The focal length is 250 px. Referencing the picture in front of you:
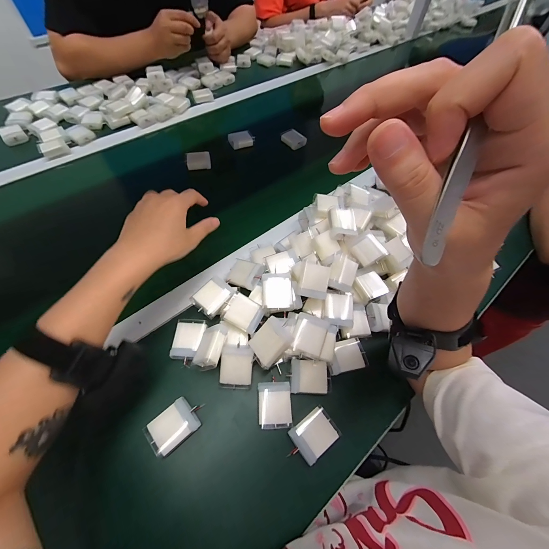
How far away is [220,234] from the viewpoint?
110.7cm

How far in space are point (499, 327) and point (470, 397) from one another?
86.7 centimetres

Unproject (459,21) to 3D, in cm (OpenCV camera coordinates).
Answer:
(81.2, -110.8, 111.1)

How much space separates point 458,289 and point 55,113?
0.853m

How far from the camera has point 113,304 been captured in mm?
236

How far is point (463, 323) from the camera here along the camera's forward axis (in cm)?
21.3

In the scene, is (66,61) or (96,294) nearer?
(96,294)

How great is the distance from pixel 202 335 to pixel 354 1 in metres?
1.437

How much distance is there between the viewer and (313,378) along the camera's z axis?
33.0cm

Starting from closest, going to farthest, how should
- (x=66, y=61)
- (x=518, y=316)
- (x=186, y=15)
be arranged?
(x=186, y=15) < (x=66, y=61) < (x=518, y=316)

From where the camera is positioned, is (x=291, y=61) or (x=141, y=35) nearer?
(x=141, y=35)

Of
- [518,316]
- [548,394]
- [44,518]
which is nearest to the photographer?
[44,518]

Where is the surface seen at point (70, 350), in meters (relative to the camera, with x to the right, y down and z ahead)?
(-0.169, 0.063, 0.209)

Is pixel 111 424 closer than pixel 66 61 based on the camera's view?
Yes

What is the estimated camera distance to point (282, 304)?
13.61 inches

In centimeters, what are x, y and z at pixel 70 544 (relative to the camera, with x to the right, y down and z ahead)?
(-16.7, 22.2, 20.8)

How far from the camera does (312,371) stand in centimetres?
33.4

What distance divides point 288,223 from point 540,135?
38.2cm

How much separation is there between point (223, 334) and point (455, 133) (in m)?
0.295

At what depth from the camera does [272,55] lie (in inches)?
32.28

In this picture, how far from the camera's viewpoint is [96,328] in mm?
225

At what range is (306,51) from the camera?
81.8 centimetres

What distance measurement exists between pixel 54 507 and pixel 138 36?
919mm
